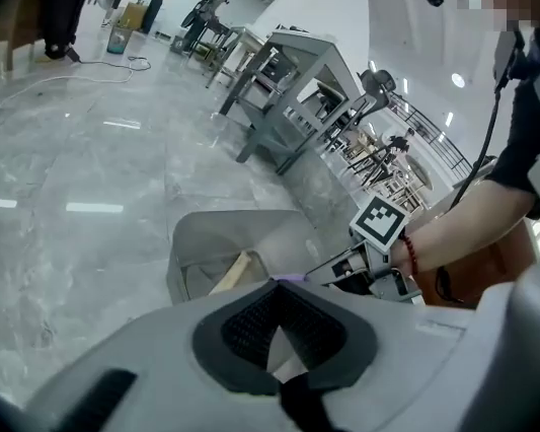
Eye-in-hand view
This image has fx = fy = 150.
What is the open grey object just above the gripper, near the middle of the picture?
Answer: A bin
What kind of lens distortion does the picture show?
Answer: Wide-angle, fisheye-like distortion
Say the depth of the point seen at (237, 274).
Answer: Around 45.2 cm.
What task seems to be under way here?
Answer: Moving items into or out of a container
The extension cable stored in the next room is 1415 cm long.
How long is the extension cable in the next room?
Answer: 1415 cm
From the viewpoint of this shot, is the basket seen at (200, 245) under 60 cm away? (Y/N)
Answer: Y
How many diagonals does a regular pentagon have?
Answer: A regular pentagon has five diagonals.
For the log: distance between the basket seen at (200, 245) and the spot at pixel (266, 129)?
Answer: Roughly 65.2 cm.
